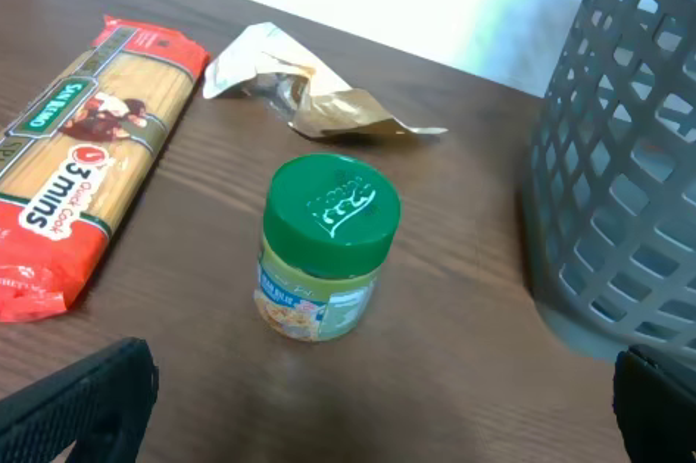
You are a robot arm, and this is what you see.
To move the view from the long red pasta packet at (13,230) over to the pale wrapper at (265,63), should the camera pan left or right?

Right.

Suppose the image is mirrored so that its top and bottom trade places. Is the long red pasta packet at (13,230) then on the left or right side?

Left.

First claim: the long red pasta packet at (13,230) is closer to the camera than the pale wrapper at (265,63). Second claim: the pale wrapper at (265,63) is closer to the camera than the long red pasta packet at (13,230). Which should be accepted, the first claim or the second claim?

The first claim.

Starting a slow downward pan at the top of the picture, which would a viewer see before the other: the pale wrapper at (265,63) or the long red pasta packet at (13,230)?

The pale wrapper.

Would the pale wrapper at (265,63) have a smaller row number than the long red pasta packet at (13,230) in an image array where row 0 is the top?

Yes.

